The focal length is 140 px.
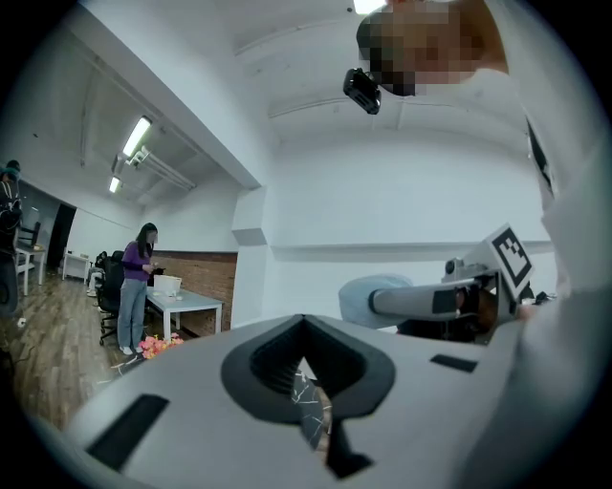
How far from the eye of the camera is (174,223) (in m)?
2.401

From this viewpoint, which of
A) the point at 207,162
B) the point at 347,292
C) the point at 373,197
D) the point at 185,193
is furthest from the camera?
the point at 185,193

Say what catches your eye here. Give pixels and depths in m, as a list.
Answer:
- soap (362, 299): 0.136 m

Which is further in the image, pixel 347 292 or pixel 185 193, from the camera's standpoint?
pixel 185 193

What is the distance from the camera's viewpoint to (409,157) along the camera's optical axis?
1296 millimetres

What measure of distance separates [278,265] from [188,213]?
2193 mm

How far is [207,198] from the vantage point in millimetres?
2191

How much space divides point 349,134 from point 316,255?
5.473 ft

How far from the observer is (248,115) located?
116.0cm

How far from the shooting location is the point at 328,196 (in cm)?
145.2

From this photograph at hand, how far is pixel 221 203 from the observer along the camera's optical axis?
2017mm

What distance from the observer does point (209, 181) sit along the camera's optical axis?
7.567ft

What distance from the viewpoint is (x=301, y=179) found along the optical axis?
1608mm

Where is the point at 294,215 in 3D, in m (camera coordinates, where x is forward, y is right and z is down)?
(1.509, -0.115, -0.310)

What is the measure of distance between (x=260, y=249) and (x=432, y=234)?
1710 millimetres

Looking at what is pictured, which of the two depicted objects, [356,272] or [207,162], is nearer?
[356,272]

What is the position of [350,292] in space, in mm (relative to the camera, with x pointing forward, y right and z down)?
(148, 49, 53)

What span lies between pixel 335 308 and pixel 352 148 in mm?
1834
